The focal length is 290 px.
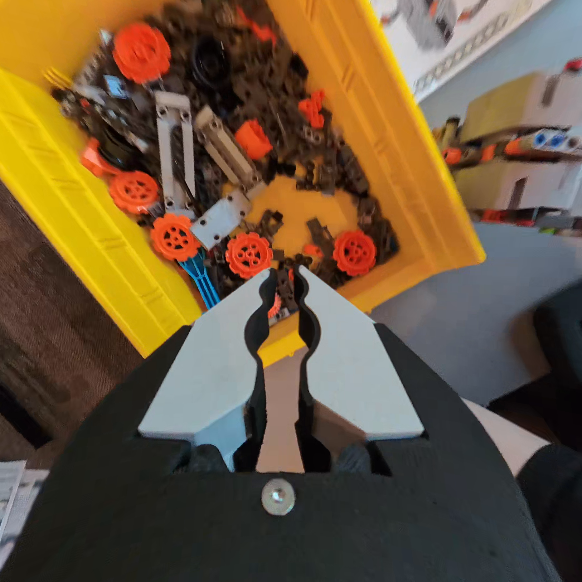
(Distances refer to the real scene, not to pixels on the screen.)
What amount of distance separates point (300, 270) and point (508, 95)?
0.145 metres

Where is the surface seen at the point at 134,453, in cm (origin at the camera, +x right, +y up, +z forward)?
(-3.3, -3.4, 6.0)

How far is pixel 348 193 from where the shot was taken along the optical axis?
0.254 meters

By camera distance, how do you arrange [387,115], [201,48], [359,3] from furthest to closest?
[201,48]
[387,115]
[359,3]

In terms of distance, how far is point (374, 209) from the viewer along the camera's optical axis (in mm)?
253

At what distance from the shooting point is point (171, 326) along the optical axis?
22.1cm

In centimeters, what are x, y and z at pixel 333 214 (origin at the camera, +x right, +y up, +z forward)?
(3.8, 6.9, 26.4)

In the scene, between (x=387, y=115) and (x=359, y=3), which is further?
(x=387, y=115)

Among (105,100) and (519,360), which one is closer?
(105,100)

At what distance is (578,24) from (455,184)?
0.625 feet

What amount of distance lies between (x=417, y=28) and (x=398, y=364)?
0.279 m

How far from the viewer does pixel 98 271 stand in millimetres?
185

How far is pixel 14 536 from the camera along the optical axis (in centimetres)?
76.9

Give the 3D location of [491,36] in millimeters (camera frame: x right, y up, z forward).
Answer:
(154, 195, 227)

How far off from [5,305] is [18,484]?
60.4 cm

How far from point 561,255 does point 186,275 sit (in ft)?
1.156

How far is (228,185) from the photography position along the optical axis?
10.07 inches

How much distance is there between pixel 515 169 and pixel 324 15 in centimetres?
14.0

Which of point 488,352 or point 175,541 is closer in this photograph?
point 175,541

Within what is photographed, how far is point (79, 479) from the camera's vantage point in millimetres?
55

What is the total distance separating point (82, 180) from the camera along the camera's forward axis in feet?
0.695

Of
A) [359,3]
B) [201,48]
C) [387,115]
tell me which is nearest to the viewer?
[359,3]

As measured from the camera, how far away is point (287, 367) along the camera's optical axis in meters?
0.302
